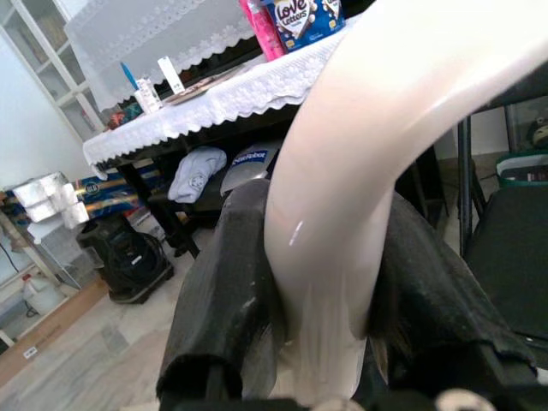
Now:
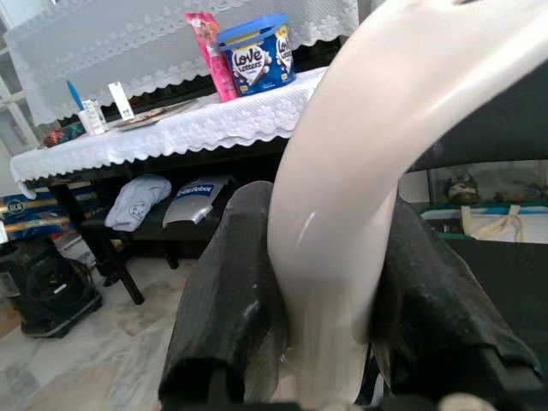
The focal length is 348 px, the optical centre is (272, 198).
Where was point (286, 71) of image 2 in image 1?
[334, 17]
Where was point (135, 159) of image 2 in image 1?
[189, 132]
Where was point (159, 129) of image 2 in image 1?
[209, 98]
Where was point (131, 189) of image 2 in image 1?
[188, 162]
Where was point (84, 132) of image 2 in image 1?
[141, 111]
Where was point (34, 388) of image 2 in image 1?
[125, 346]
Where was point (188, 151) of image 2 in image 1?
[239, 117]
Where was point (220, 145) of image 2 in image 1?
[270, 107]
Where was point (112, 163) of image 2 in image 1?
[169, 138]
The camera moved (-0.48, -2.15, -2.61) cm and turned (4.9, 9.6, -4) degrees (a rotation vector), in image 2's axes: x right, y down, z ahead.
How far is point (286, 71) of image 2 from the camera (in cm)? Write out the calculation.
Match in image 1: (334, 17)
Lens distortion: small
With the camera's turn undone = (334, 17) rotated by (-4.9, -9.6, 4) degrees = (285, 59)
Shift in y = 59 - 71 = -12 px
Pixels from centre = 59 - 198 = -139 px
Depth = (focal length * move down - pixels from centre * move ahead) / shift = (348 * (-2.15) - (-139) * (-2.61)) / (-12) = (-748.2 - 362.79) / (-12) = -1110.99 / (-12) = 92.6 cm
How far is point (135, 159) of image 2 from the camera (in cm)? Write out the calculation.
Match in image 1: (189, 132)
Lens distortion: small
With the camera's turn undone = (189, 132) rotated by (-4.9, -9.6, 4) degrees = (130, 152)
Shift in y = 152 - 159 = -7 px, too small to triangulate
Depth ~ 112.5 cm
